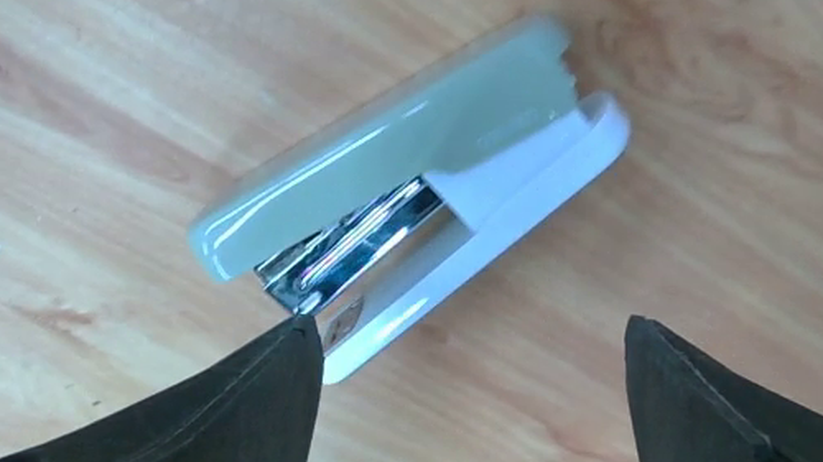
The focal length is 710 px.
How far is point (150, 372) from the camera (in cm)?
21.7
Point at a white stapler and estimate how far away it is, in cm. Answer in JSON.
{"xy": [377, 214], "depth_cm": 17.2}
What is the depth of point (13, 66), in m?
0.18
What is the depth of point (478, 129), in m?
0.16
